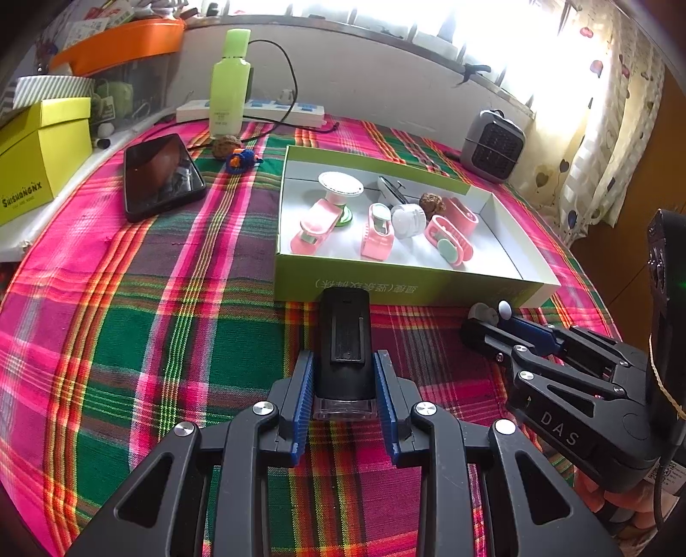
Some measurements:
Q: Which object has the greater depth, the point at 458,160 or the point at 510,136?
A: the point at 458,160
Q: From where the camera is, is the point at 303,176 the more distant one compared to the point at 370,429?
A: yes
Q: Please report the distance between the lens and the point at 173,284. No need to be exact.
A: 0.13 meters
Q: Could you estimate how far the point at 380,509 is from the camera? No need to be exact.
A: 0.09 meters
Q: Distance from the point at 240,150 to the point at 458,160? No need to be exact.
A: 0.43 meters
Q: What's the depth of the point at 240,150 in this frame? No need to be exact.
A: 0.22 meters
